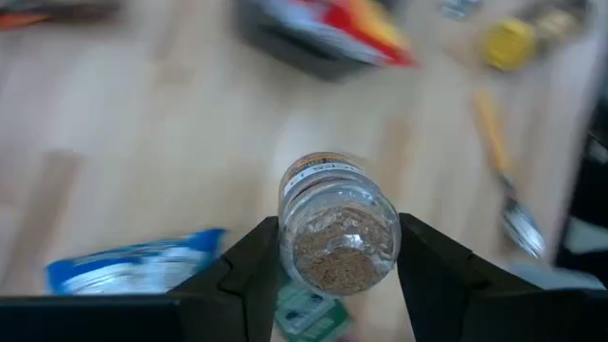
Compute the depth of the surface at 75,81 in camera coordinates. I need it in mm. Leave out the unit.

248

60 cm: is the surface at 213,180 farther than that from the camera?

No

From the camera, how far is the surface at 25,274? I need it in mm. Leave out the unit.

239

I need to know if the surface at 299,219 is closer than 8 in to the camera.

Yes

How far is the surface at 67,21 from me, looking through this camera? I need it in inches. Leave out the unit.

9.7

